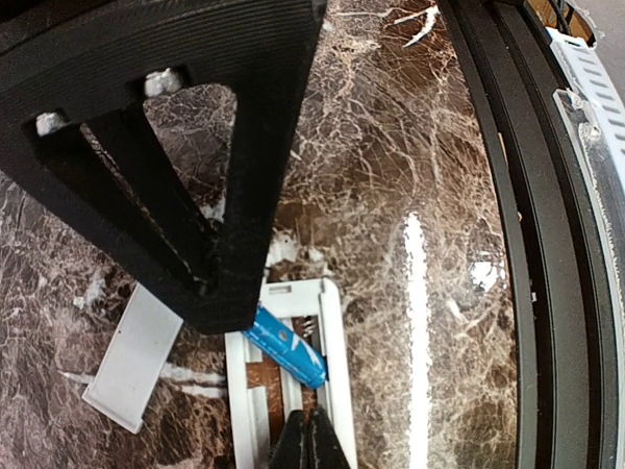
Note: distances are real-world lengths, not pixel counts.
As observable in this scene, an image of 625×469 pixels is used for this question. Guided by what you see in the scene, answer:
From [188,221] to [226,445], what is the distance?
3.07 inches

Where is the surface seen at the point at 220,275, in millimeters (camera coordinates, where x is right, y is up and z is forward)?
(-20, -9, 76)

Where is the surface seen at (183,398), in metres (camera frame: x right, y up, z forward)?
(-0.045, -0.059, 0.112)

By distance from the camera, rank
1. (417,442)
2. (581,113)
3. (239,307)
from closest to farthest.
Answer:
1. (239,307)
2. (417,442)
3. (581,113)

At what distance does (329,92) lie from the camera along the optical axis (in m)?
0.161

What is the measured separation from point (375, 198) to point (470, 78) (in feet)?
0.312

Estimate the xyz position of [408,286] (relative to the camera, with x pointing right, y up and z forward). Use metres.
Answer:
(0.036, -0.019, 0.128)

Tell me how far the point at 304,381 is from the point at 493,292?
0.264 ft

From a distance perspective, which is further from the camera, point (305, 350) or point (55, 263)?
point (55, 263)

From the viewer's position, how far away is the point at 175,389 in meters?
0.114

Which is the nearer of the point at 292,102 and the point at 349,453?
the point at 292,102

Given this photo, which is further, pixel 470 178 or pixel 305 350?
pixel 470 178

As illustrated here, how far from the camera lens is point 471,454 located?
105mm

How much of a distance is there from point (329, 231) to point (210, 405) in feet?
0.255

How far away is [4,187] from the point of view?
0.472 ft

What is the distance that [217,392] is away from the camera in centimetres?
11.4

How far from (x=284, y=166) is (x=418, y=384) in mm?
95

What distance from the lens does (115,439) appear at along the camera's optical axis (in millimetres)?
105

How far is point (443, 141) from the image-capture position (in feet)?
0.497

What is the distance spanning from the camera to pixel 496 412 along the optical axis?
0.362ft

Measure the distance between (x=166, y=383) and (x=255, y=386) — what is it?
3.6 cm

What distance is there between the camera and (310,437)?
80 millimetres

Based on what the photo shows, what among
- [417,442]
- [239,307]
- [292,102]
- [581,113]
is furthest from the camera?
[581,113]
